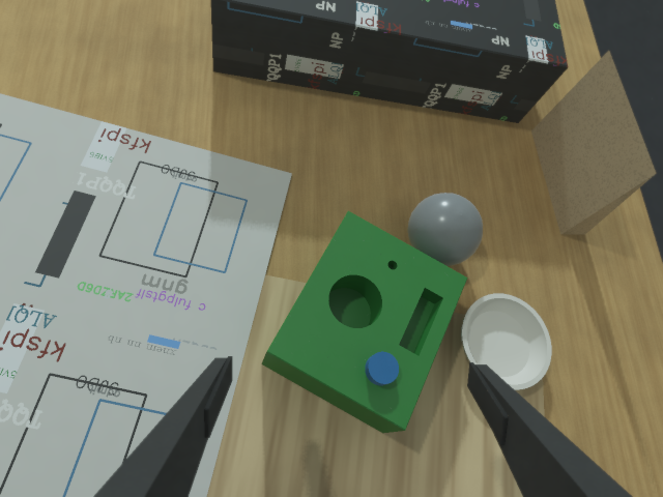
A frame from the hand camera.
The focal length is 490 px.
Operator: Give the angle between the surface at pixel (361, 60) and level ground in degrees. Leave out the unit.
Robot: 90
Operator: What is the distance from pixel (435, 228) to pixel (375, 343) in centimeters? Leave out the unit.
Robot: 7.4
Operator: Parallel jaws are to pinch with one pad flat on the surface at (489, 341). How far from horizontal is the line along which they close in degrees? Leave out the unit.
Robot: 90
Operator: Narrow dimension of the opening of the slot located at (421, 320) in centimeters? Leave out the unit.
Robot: 1.1
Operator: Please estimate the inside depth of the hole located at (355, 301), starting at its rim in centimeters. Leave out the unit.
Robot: 2.2
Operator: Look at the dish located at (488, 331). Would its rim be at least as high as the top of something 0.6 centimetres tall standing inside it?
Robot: Yes.
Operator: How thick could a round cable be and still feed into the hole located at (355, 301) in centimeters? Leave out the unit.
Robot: 2.7
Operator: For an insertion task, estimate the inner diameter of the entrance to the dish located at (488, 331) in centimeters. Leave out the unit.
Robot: 4.9
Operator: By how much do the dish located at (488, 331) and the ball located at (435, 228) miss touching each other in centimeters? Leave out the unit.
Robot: 2.3
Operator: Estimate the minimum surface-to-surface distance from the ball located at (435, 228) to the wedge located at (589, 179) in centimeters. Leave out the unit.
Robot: 7.3
